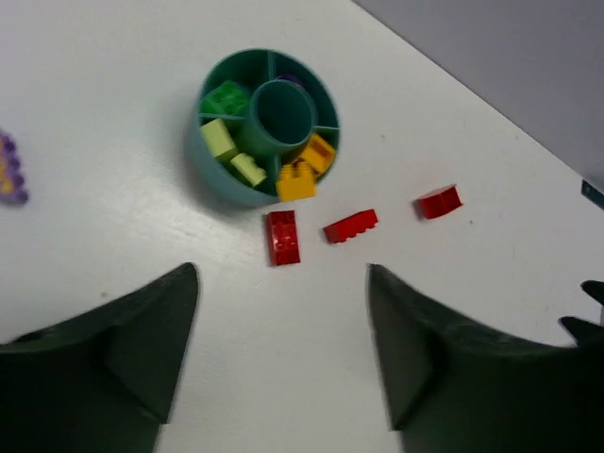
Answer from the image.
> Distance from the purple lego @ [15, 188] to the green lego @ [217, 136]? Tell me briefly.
Measured in 3D, the distance from the green lego @ [217, 136] to the purple lego @ [15, 188] is 18.2 centimeters.
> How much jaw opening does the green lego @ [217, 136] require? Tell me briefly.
The estimated width of the green lego @ [217, 136] is 2.1 centimeters.
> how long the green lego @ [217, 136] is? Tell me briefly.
Judging from the image, the green lego @ [217, 136] is about 3.8 centimeters long.
